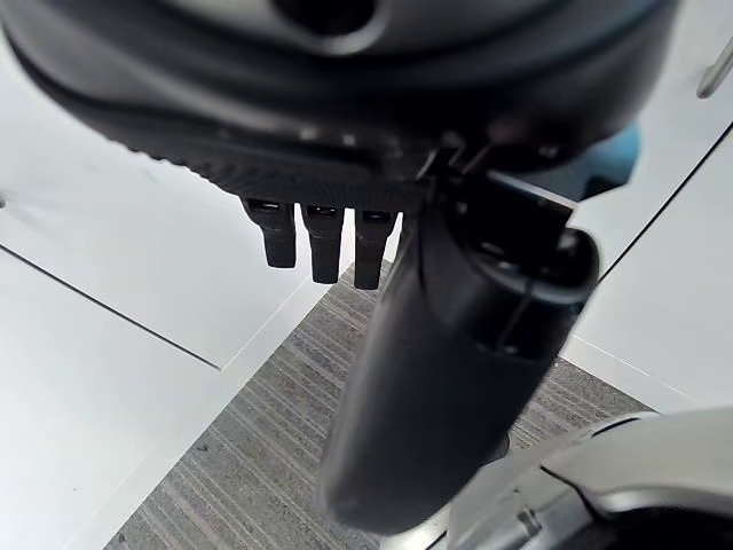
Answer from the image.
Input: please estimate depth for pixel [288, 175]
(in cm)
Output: 6.6 centimeters.
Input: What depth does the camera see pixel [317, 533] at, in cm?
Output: 58.0 centimeters.
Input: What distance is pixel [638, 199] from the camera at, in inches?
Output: 12.7 inches.
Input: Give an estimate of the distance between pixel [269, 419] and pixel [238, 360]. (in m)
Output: 0.133 meters.
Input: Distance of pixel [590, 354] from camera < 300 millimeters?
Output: No.
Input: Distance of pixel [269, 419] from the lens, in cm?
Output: 67.9 centimeters.
